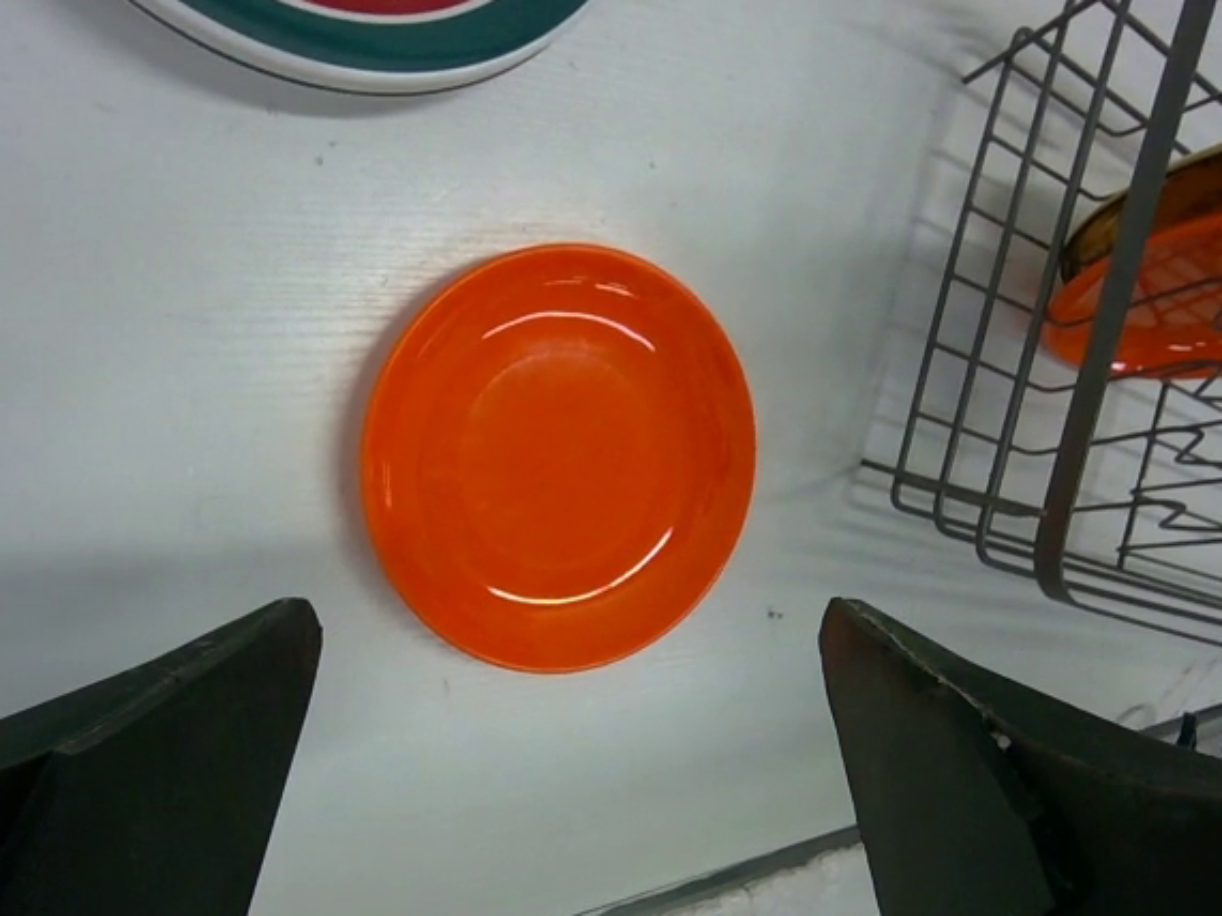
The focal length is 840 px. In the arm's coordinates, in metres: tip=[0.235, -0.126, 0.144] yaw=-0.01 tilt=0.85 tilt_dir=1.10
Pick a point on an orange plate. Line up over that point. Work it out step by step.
Orange plate: at (559, 444)
Spot straight below the gripper: (391, 523)
Error right in the image: about 0.062 m
Error up in the image: about 0.024 m
Image right, in the arm's axes = (cos(yaw), sin(yaw)) = (cos(-0.01), sin(-0.01)) = (1.000, -0.010)
Image up, in the arm's axes = (-sin(yaw), cos(yaw)) = (0.010, 1.000)
Move = error right * image right + error up * image up = 0.062 * (1.000, -0.010) + 0.024 * (0.010, 1.000) = (0.062, 0.023) m
New position = tip + move = (0.235, -0.126) + (0.062, 0.023) = (0.297, -0.103) m
Distance to move = sqrt(0.062^2 + 0.023^2) = 0.066 m
Lined up already (within 0.02 m)? 0.066 >= 0.02, so no
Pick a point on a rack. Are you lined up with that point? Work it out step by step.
Rack: at (1120, 491)
Spot straight below the gripper: (391, 523)
Error right in the image: about 0.396 m
Error up in the image: about -0.009 m, ignoring height (the point only appears above the landing spot because of the viewpoint)
Image right, in the arm's axes = (cos(yaw), sin(yaw)) = (cos(-0.01), sin(-0.01)) = (1.000, -0.010)
Image up, in the arm's axes = (-sin(yaw), cos(yaw)) = (0.010, 1.000)
Move = error right * image right + error up * image up = 0.396 * (1.000, -0.010) + (-0.009) * (0.010, 1.000) = (0.396, -0.013) m
New position = tip + move = (0.235, -0.126) + (0.396, -0.013) = (0.631, -0.139) m
Distance to move = sqrt(0.396^2 + (-0.013)^2) = 0.396 m
Lined up (within 0.02 m)? 0.396 >= 0.02, so no
